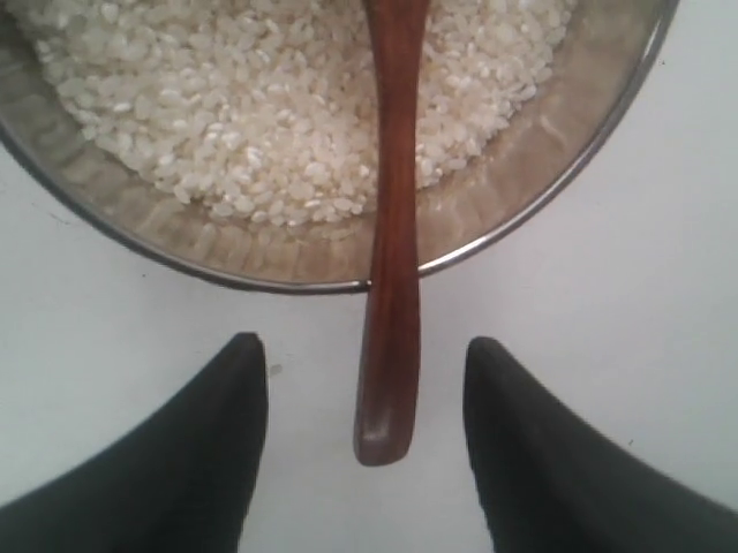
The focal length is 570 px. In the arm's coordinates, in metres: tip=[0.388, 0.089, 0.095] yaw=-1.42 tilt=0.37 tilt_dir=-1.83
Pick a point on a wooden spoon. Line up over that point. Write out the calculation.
Wooden spoon: pixel (390, 350)
Where the gripper would land: (281, 225)
Offset right in the image ≈ 0.010 m
Offset up in the image ≈ 0.000 m
Image right, in the arm's axes = (cos(yaw), sin(yaw)) = (cos(-1.42), sin(-1.42)) = (0.150, -0.989)
Image up, in the arm's axes = (-sin(yaw), cos(yaw)) = (0.989, 0.150)
Move = offset right × image right + offset up × image up = 0.010 × (0.150, -0.989) + 0.000 × (0.989, 0.150) = (0.002, -0.010) m
Target = tip + move = (0.388, 0.089) + (0.002, -0.010) = (0.390, 0.079) m
Distance to move = √(0.002² + (-0.010)²) = 0.010 m
Lined up before moving (within 0.02 m)? 0.010 < 0.02, so yes
